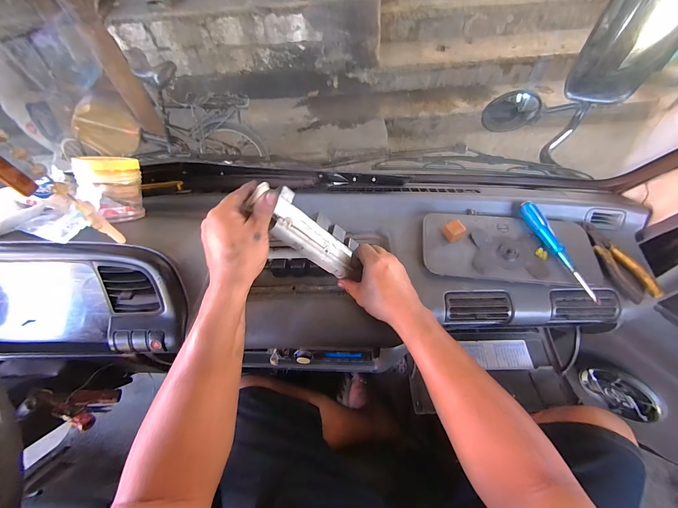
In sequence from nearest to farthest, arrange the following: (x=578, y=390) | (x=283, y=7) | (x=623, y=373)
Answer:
(x=623, y=373) < (x=578, y=390) < (x=283, y=7)

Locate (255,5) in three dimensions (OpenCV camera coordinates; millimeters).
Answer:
(-592, -1770, 2150)

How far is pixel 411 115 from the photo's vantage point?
2.57 metres

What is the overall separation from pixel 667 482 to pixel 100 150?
378.6cm

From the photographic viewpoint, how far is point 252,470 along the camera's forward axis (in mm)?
514

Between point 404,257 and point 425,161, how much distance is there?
244mm

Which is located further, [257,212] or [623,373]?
[623,373]

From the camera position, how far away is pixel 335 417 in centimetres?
69.0

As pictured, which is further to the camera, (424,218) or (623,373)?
(623,373)

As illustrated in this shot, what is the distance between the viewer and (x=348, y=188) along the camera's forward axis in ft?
2.12

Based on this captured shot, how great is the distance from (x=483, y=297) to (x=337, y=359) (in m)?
0.29

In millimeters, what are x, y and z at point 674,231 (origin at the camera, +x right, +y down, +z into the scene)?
(593, -40, 533)

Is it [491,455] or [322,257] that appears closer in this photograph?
[491,455]

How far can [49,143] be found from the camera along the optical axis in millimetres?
599

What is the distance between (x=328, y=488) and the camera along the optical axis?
22.04 inches

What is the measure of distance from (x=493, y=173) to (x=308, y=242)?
457mm

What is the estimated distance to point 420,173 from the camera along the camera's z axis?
667mm

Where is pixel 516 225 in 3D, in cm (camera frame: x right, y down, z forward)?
(32.6, -5.3, 55.4)

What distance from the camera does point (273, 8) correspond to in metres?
2.13

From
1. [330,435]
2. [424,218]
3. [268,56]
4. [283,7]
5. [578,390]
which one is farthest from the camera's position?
[268,56]

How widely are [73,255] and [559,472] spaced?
2.293 feet

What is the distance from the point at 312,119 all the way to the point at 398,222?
2.25 m

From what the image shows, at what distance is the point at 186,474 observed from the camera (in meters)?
0.32
